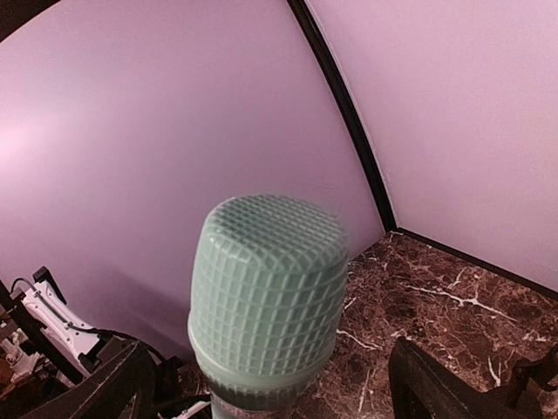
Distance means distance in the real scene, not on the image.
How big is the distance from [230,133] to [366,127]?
34.8 centimetres

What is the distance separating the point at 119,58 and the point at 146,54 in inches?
2.51

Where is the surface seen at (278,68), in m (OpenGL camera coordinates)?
(0.018, 0.340, -0.665)

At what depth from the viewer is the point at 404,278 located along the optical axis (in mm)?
620

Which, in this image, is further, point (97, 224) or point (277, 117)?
point (277, 117)

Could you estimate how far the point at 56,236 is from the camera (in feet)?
1.861

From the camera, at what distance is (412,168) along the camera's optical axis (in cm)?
63.9

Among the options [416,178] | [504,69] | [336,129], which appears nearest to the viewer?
[504,69]

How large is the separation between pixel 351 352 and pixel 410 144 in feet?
1.493

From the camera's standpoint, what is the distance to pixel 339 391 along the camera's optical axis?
0.451 meters

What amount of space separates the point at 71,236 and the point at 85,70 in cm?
37.6

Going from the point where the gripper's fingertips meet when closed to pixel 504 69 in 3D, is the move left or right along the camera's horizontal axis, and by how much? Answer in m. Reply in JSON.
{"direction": "right", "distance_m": 0.340}

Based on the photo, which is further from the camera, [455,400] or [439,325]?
[439,325]

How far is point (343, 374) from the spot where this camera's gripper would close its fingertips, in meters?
0.477

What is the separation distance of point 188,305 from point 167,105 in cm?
48.0

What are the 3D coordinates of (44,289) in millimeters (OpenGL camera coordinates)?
(-384, -134, -393)

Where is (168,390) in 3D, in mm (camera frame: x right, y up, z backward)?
(-126, -222, -308)

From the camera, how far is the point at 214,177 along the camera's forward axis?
0.669 metres

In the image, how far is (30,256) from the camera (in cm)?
55.0

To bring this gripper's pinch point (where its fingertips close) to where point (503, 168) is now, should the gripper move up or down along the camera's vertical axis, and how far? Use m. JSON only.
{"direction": "up", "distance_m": 0.123}

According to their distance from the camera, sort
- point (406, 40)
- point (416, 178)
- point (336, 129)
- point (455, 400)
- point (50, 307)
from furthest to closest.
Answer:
point (336, 129) → point (416, 178) → point (406, 40) → point (50, 307) → point (455, 400)

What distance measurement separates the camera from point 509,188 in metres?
0.405

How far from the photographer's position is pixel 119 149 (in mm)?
585

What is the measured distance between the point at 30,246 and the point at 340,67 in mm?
875

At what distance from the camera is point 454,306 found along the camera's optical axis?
48.1cm

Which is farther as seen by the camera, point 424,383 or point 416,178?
point 416,178

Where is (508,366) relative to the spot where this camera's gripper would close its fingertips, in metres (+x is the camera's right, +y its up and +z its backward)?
(0.370, -0.191, -0.224)
